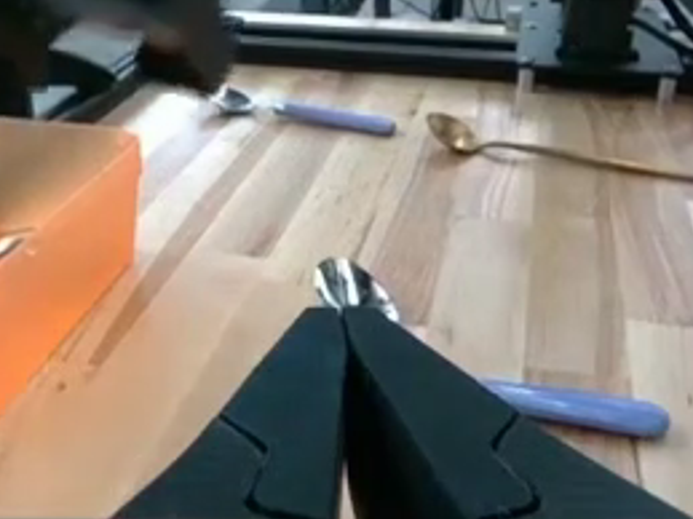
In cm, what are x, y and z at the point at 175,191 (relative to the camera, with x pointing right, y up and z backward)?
(-10.9, 4.3, -54.0)

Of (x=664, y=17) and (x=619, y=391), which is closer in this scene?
(x=619, y=391)

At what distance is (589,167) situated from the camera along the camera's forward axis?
57.6cm

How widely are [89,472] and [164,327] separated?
9.7cm

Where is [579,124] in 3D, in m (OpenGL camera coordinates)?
(0.167, 0.099, -0.642)

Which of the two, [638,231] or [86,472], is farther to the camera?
[638,231]

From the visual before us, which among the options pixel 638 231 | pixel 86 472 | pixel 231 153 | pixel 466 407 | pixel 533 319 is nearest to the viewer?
pixel 466 407

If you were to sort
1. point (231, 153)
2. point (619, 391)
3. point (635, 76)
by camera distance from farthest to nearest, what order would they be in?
point (635, 76) → point (231, 153) → point (619, 391)

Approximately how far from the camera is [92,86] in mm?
651

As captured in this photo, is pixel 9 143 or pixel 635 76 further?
pixel 635 76

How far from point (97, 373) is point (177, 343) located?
40 millimetres

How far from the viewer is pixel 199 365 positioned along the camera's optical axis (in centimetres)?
38.5

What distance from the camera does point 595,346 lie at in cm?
40.5

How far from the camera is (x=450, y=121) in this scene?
0.610 m

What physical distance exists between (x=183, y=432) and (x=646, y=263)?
0.261 m

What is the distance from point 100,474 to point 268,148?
12.57 inches

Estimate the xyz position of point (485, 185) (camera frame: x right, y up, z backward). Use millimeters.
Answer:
(85, 47, -549)

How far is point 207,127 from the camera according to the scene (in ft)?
2.077

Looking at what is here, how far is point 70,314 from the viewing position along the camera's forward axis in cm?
39.2

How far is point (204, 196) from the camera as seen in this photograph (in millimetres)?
533

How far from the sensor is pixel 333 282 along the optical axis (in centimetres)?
43.4

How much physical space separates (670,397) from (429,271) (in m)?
0.134

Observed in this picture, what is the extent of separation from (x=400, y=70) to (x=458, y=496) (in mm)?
708
